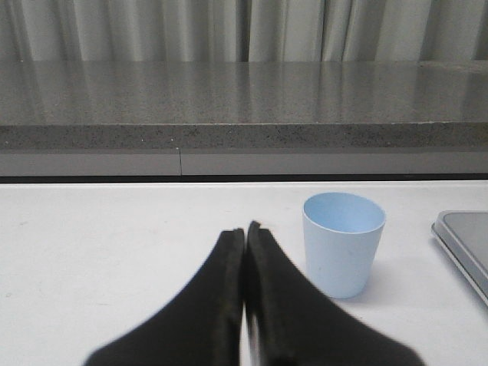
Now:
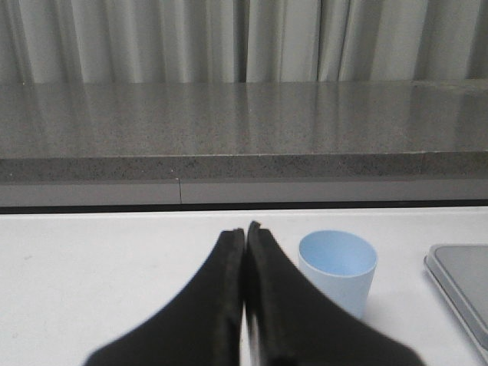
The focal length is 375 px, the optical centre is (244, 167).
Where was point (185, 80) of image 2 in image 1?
[186, 59]
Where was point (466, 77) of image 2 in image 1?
[474, 58]
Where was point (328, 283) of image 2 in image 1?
[334, 241]
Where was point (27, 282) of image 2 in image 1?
[22, 246]
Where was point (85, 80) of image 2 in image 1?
[84, 59]
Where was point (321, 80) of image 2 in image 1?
[325, 61]
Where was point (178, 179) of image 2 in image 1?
[178, 149]
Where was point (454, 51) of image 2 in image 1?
[461, 32]
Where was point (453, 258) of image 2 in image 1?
[463, 223]
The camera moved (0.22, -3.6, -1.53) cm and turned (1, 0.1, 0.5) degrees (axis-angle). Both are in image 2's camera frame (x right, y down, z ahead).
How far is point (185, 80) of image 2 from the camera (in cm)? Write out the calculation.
Same point in image 1: (186, 59)
Lens distortion: small
With the camera's turn undone = (186, 59) rotated by (-1, -0.1, -0.5) degrees = (185, 67)
Disparity in y = 67 - 80 = -13 px
Pixels from centre = 67 - 167 = -100 px
Depth = (focal length × move down - pixels from centre × move ahead) / disparity = (375 × (-3.6) - (-100) × (-1.53)) / (-13) = (-1350 - 153) / (-13) = -1503 / (-13) = 115.6 cm
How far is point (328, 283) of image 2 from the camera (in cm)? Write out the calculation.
Same point in image 1: (334, 241)
Lens distortion: small
With the camera's turn undone = (334, 241) rotated by (-1, -0.1, -0.5) degrees = (334, 247)
Disparity in y = 247 - 283 = -36 px
Pixels from centre = 247 - 167 = 80 px
Depth = (focal length × move down - pixels from centre × move ahead) / disparity = (375 × (-3.6) - 80 × (-1.53)) / (-36) = (-1350 - (-122.4)) / (-36) = -1227.6 / (-36) = 34.1 cm
